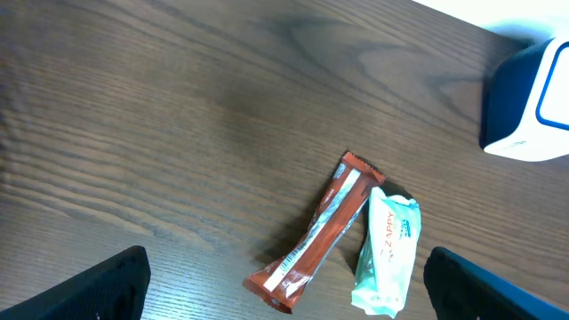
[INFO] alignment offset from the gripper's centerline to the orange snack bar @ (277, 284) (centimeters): left by 0.7, then down by 13.7
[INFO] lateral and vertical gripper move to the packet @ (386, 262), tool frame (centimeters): right by 9.2, then down by 12.9
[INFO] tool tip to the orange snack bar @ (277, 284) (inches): 6.9
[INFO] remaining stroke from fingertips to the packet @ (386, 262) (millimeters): 126
